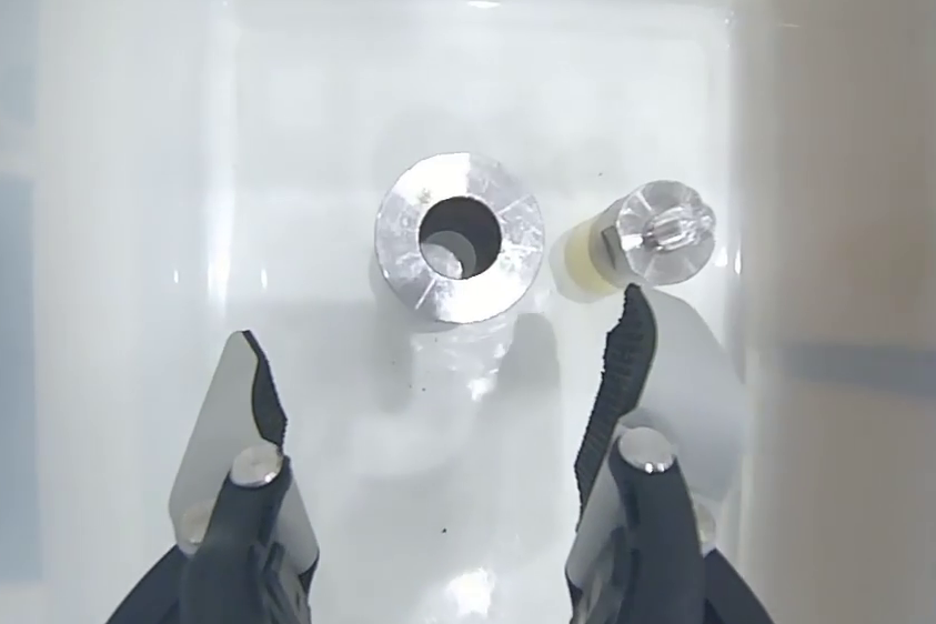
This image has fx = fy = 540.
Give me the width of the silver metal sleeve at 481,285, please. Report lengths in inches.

The silver metal sleeve at 481,285: about 1.5 in.

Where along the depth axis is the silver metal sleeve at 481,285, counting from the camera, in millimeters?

118 mm or so.

